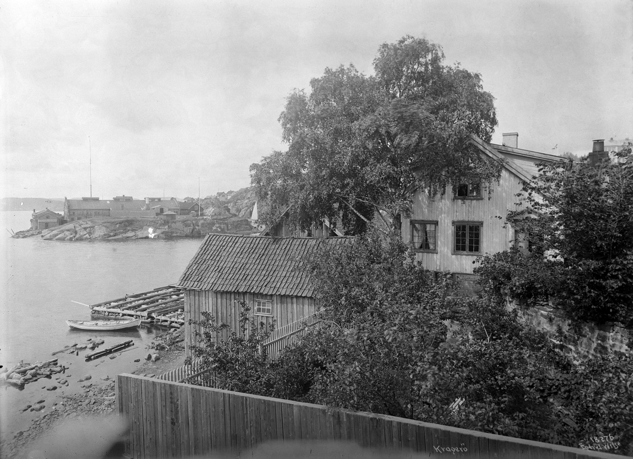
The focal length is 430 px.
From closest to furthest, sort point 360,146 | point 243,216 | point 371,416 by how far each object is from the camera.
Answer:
1. point 371,416
2. point 360,146
3. point 243,216

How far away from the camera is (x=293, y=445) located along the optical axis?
20.0 feet

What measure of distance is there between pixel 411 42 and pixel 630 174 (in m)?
12.0

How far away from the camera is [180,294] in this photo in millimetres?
39219

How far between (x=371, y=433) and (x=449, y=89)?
15.9 meters

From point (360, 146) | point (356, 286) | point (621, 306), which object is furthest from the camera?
point (360, 146)

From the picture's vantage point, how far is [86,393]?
19.0 meters

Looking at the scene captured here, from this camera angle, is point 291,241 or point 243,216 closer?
point 291,241

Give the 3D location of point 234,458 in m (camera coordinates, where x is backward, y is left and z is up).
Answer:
(-6.57, 1.26, -3.51)

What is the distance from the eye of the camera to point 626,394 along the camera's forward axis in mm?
5047

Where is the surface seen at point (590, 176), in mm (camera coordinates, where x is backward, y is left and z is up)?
(-7539, -4818, 927)

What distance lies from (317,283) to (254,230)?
201 ft

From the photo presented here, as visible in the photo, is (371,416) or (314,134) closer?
(371,416)

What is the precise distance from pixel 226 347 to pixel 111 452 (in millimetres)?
3024

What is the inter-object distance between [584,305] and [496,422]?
3421 mm

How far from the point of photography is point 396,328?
553cm

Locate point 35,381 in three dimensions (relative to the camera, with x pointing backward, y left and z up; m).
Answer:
(-21.09, 13.84, -7.47)

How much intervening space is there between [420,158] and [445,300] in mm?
9684

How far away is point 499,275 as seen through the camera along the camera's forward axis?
10.3 m

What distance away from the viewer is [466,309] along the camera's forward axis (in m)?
8.57

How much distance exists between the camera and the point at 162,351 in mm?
24250

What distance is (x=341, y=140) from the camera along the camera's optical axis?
16.9 meters
